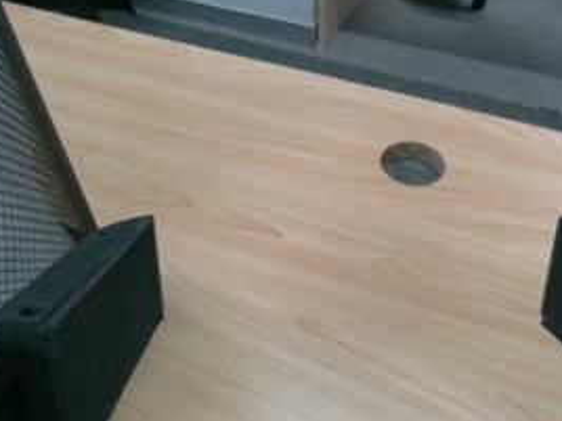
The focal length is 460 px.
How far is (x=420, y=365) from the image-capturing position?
0.800ft

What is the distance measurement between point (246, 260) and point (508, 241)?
0.568ft

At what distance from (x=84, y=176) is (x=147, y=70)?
147 millimetres

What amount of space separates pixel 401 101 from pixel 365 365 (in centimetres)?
24.4

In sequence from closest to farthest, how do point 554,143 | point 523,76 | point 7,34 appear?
point 7,34 < point 554,143 < point 523,76

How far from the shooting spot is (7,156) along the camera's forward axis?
17.9cm

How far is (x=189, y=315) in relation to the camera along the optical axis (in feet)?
0.896

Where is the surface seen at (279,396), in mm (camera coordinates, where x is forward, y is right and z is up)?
(239, 0, -97)

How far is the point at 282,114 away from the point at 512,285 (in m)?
0.228

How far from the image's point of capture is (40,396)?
0.064 m

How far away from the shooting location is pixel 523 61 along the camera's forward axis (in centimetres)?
149.0

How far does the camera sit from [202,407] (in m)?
0.238

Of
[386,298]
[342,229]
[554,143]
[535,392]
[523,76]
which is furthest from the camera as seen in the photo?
[523,76]

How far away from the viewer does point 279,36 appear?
165.5cm

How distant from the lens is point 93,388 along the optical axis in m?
0.072

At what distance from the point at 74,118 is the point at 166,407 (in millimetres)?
274

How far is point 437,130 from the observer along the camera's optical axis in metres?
0.369

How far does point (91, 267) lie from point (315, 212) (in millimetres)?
249

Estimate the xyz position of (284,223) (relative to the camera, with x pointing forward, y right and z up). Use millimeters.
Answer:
(314, 3, -9)

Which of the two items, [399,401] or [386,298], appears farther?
[386,298]

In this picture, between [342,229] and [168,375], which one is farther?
[342,229]

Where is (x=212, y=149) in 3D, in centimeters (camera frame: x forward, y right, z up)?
(36.8, -5.3, 4.8)

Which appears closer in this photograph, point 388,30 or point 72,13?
point 72,13
